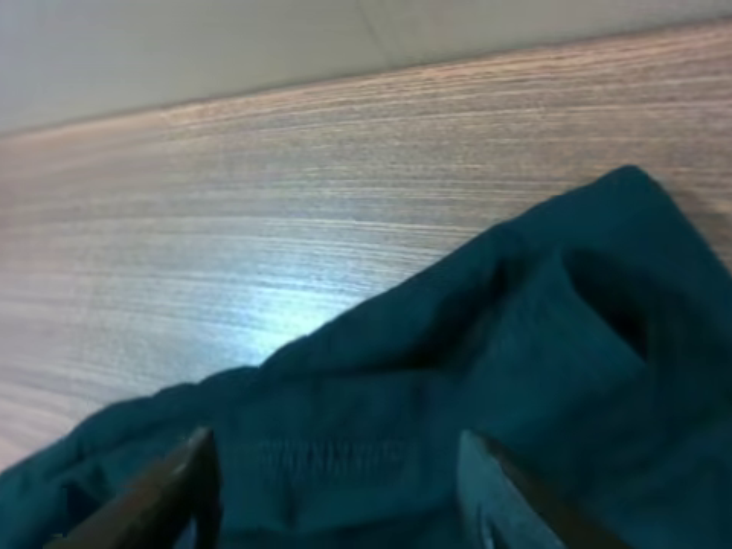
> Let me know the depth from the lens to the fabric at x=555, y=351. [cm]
approx. 18 centimeters
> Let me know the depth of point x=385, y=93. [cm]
approx. 29 centimeters
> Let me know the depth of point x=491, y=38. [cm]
approx. 26 centimeters
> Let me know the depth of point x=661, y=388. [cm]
approx. 18 centimeters
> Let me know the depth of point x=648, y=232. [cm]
approx. 19 centimeters
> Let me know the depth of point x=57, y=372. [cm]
approx. 35 centimeters
